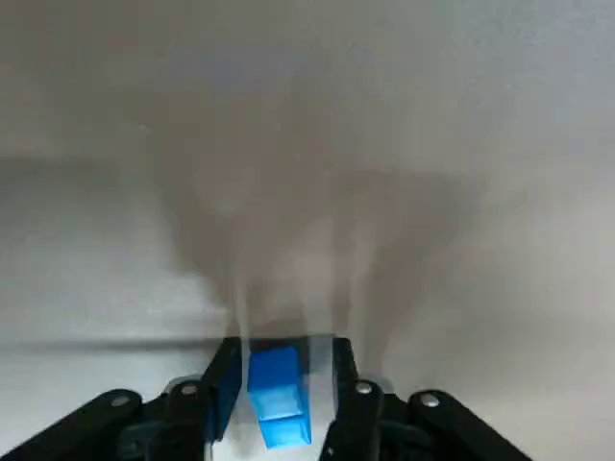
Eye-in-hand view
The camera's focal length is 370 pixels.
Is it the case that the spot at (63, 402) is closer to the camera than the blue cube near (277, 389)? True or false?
False
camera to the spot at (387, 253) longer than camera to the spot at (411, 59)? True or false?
True
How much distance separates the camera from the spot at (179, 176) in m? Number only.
0.120
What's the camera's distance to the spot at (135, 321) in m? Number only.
0.144
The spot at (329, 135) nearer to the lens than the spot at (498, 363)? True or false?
True
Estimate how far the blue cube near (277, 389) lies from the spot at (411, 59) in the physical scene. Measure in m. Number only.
0.114
